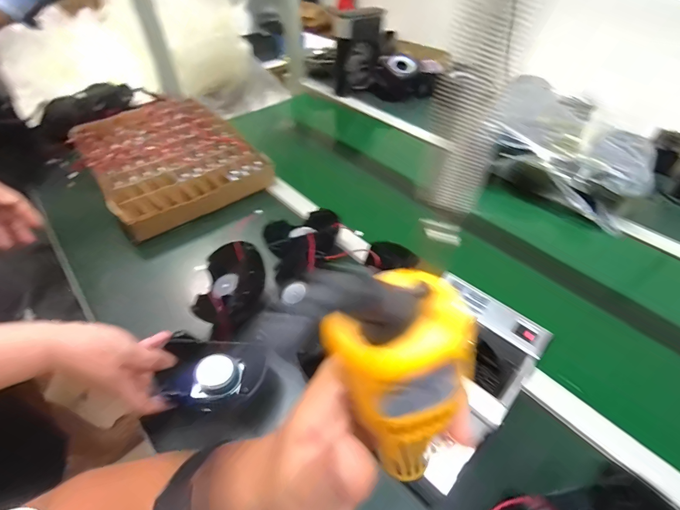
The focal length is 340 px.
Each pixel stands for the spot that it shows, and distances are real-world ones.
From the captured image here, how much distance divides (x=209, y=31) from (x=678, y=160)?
1.304 meters

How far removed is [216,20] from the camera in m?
1.093

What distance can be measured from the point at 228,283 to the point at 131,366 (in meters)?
0.185

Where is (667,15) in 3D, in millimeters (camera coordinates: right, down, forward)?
(715, -522, 747)

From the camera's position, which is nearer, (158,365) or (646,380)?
(158,365)

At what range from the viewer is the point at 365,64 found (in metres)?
1.095

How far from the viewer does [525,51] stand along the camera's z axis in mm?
943

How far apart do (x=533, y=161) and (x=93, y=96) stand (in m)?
1.184

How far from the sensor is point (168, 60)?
0.965 m

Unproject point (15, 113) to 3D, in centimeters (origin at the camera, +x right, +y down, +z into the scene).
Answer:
(-77.9, -34.0, 82.3)

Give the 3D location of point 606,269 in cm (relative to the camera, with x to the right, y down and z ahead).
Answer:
(67.8, 3.6, 87.1)

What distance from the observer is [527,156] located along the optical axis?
0.719 metres

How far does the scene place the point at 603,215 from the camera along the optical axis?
0.680 metres

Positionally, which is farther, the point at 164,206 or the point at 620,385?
the point at 620,385

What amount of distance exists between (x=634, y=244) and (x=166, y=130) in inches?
47.20

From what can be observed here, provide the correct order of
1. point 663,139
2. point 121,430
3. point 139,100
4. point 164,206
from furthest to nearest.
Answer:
point 139,100 > point 663,139 > point 164,206 > point 121,430

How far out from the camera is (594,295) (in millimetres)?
894

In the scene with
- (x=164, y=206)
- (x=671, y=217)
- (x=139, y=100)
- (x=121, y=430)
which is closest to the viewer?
(x=121, y=430)

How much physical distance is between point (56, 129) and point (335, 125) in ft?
2.674

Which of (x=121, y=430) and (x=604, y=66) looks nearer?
(x=121, y=430)

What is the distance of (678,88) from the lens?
788 millimetres

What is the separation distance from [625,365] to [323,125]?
3.633 feet

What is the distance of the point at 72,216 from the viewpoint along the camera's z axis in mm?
758
